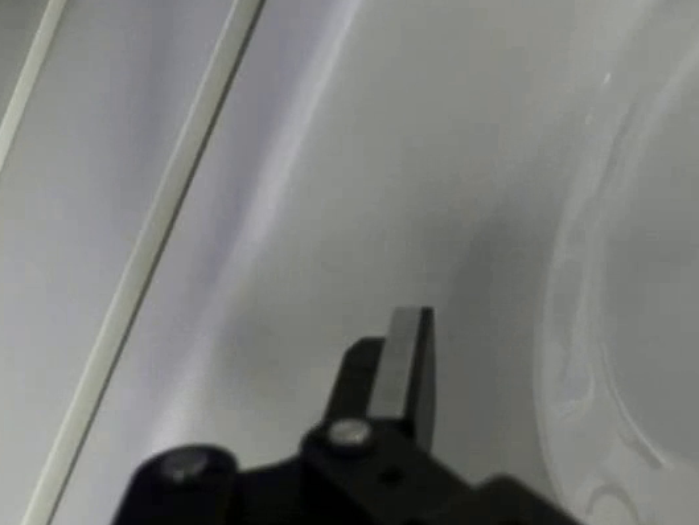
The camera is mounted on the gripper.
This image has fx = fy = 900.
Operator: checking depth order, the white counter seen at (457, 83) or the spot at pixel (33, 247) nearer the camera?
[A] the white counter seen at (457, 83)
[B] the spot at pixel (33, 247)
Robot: A
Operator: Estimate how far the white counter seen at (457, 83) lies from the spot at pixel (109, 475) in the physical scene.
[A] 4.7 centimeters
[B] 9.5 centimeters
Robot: B
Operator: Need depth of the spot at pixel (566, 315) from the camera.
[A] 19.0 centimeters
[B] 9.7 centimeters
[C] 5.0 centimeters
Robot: A
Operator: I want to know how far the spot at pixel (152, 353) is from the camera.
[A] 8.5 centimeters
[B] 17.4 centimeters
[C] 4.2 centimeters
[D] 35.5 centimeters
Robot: B
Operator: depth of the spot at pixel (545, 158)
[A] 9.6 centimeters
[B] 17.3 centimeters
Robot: B
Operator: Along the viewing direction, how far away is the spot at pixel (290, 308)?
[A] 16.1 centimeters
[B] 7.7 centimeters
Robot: A
